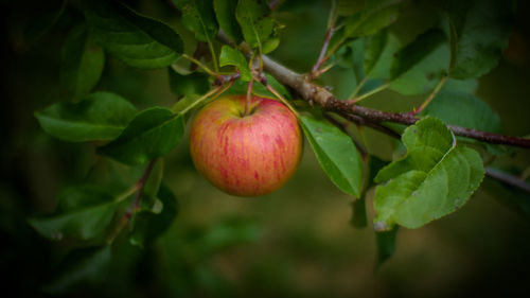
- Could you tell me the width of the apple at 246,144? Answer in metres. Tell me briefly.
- Width-wise, the apple at 246,144 comes in at 0.074 metres.
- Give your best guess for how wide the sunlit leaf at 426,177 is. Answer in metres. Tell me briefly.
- The sunlit leaf at 426,177 is roughly 0.050 metres across.
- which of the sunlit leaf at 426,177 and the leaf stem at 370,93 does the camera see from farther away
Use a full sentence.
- In terms of distance to the camera, between the sunlit leaf at 426,177 and the leaf stem at 370,93 the larger belongs to the leaf stem.
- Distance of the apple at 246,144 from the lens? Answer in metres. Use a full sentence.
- From the lens, the apple at 246,144 is about 0.285 metres away.
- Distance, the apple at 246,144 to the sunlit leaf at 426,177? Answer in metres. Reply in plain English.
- Straight-line distance, the apple at 246,144 to the sunlit leaf at 426,177: 0.111 metres.
